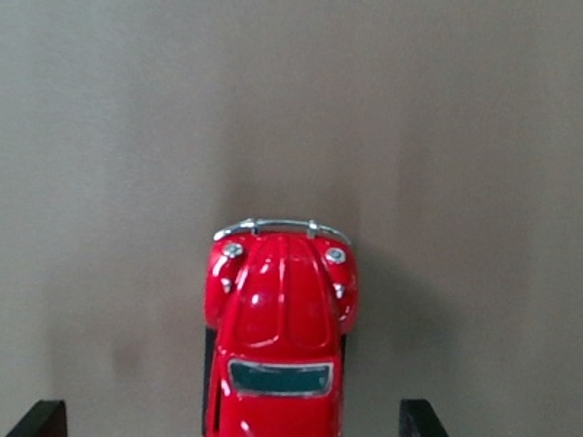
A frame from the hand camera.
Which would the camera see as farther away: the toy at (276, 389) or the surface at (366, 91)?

the surface at (366, 91)

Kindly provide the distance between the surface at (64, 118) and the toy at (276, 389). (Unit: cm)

10.4 centimetres

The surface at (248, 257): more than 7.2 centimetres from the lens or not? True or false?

true

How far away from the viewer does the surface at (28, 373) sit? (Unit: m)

0.186 metres

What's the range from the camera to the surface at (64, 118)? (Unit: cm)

17.2 centimetres

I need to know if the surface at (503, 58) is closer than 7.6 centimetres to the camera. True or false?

false

